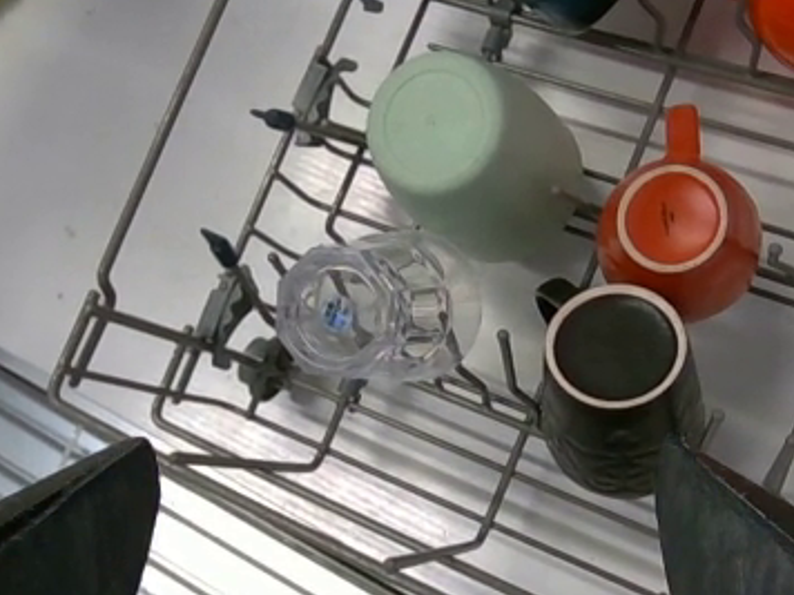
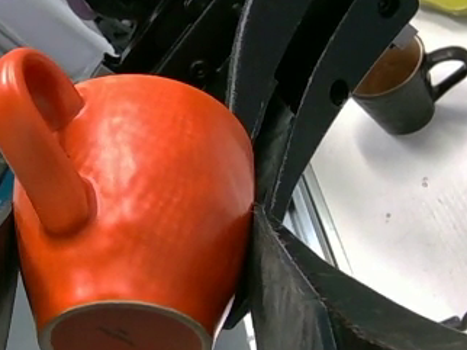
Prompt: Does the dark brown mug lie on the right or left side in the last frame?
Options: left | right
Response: right

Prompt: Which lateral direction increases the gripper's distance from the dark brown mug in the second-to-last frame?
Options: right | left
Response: left

